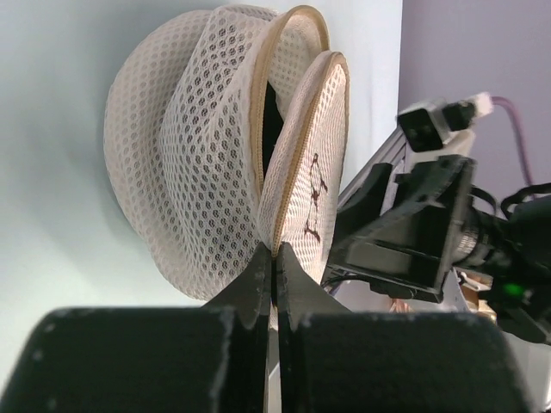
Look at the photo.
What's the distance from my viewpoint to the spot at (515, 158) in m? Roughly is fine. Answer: approx. 0.56m
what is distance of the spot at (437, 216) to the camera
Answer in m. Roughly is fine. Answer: approx. 0.23m
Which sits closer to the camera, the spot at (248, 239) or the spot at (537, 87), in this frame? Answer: the spot at (248, 239)
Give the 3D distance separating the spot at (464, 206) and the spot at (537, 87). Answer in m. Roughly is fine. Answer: approx. 0.39m
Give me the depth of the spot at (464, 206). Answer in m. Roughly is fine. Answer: approx. 0.23m
